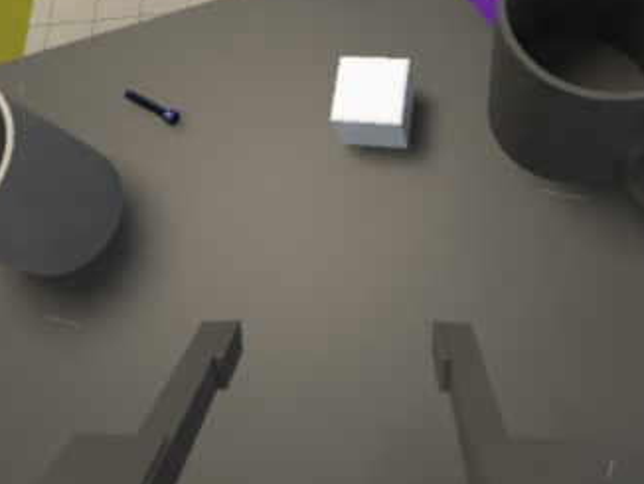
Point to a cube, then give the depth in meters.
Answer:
(374, 101), 0.291 meters

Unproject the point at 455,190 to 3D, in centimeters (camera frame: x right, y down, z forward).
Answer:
(6.9, -2.7, 30.8)

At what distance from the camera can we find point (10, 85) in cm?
38.5

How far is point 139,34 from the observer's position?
37.3 centimetres

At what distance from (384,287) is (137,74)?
0.199 meters

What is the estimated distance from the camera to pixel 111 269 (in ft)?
1.122

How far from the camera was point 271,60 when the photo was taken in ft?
1.144

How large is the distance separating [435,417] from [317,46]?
0.211 m

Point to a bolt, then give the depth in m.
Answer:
[153,107], 0.350 m

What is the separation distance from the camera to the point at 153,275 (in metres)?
0.336

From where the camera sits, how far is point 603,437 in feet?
0.886

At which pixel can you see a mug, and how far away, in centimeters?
[607, 34], 29.5 centimeters

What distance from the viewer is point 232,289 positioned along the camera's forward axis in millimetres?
324

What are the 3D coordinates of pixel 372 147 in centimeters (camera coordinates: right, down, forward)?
(2.7, -5.1, 32.3)

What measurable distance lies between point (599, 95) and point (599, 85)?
0.352ft

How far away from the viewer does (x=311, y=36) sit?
1.136 feet
